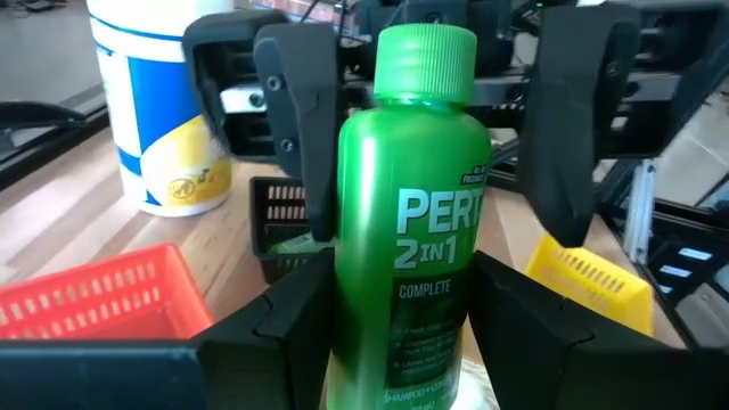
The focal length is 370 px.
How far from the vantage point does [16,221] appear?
1.106ft

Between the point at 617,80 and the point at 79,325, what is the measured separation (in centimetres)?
35.0

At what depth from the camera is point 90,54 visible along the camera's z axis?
275.6 cm

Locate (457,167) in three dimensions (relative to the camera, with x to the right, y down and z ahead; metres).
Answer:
(0.019, -0.009, 0.080)

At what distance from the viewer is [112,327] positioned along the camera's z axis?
0.916 feet

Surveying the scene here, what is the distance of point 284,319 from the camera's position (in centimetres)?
6.6

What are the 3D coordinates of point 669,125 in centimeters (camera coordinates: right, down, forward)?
(11.3, -3.1, 13.7)

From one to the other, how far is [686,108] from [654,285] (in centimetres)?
45.6

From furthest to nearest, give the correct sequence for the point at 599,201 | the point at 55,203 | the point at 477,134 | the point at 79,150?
the point at 599,201 > the point at 79,150 > the point at 55,203 > the point at 477,134

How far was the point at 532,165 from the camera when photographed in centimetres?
10.0

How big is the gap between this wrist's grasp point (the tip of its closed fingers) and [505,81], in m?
0.08

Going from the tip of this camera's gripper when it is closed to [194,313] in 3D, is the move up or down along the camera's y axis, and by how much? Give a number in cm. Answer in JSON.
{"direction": "down", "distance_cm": 5.5}

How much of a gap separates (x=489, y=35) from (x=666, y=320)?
46.7cm

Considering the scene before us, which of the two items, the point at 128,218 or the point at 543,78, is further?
the point at 128,218

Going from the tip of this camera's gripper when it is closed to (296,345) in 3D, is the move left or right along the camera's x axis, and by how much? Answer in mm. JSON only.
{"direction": "left", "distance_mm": 23}

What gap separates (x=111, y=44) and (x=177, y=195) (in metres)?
0.14

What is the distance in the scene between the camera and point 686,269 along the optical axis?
2.056 feet

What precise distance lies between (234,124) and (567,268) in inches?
15.54

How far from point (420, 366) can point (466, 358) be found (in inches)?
10.65

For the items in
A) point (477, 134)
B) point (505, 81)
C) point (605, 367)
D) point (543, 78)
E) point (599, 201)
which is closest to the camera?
point (605, 367)

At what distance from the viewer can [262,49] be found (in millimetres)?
125

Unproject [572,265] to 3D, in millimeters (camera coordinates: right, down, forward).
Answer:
(230, 65, 411)

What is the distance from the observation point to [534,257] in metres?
0.38

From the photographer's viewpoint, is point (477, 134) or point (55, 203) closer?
point (477, 134)

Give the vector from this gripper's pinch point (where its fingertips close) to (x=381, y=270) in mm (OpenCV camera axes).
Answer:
(-7, -5, -27)

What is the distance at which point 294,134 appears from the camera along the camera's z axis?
0.473 ft

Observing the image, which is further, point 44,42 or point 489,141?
point 44,42
